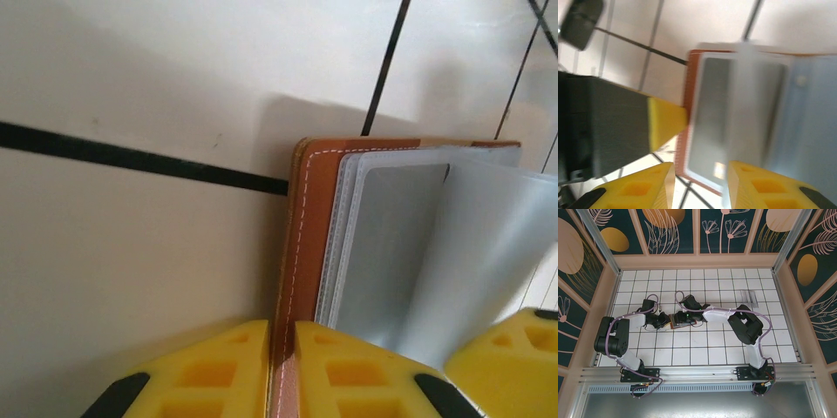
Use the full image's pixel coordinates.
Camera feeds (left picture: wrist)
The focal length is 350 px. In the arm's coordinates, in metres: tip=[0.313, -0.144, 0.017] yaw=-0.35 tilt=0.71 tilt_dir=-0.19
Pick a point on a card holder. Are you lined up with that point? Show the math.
Card holder: at (312, 226)
Where the gripper would land if it went straight down: (282, 336)
Gap right in the image ≈ 0.008 m
Gap up in the image ≈ 0.031 m
Image right, in the arm's axes = (cos(yaw), sin(yaw)) = (cos(-0.35), sin(-0.35)) = (0.939, -0.343)
Image up, in the arm's axes = (-sin(yaw), cos(yaw)) = (0.343, 0.939)
Move = gap right * image right + gap up * image up = 0.008 * (0.939, -0.343) + 0.031 * (0.343, 0.939) = (0.018, 0.026) m
Target = tip + move = (0.313, -0.144) + (0.018, 0.026) = (0.331, -0.118) m
Distance to move = sqrt(0.018^2 + 0.026^2) = 0.032 m
Lined up (within 0.02 m)? 0.032 >= 0.02, so no
